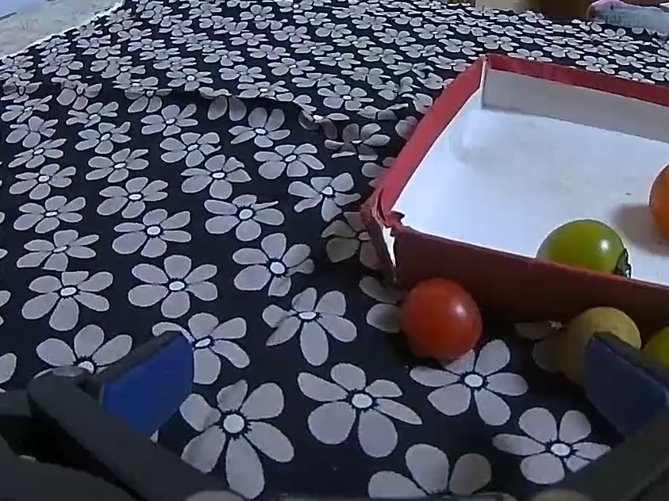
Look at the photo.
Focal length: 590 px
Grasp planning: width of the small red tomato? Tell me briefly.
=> Looks like 1.0 in.
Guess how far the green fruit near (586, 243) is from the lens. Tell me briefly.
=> Around 7.9 in.
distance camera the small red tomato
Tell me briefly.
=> Around 7.4 in.
